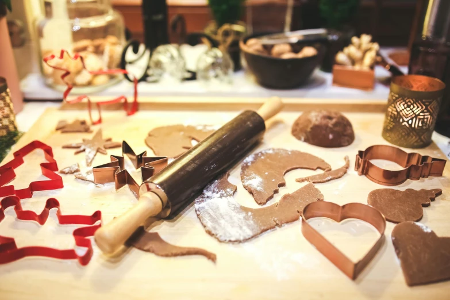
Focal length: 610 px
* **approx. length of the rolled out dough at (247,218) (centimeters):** 16
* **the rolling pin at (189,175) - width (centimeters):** 5
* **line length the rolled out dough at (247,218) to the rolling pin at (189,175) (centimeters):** 9
